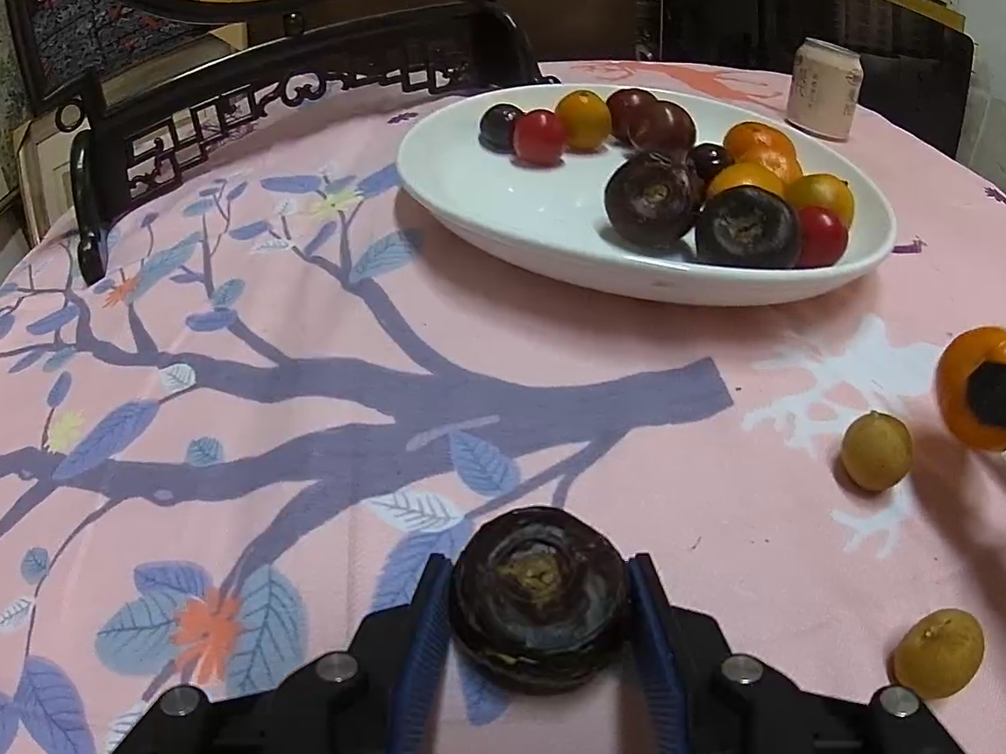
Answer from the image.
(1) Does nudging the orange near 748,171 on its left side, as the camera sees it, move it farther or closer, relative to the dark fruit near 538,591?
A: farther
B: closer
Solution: A
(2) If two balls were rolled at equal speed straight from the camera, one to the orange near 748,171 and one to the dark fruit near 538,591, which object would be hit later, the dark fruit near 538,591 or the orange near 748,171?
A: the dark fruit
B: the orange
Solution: B
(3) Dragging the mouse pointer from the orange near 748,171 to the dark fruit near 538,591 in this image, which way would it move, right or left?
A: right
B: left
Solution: B
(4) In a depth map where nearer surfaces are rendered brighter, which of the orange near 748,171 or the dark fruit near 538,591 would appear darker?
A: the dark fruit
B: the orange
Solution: B
